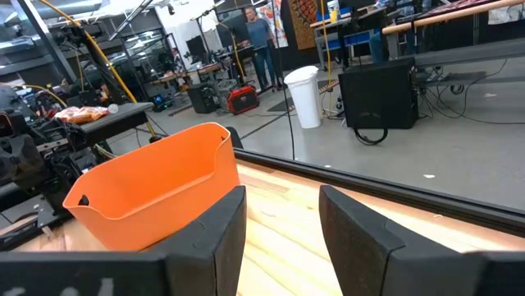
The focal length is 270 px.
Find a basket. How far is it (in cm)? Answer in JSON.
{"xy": [146, 192], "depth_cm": 56.9}
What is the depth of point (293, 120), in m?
3.348
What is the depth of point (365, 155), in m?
2.091
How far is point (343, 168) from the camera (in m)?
2.026
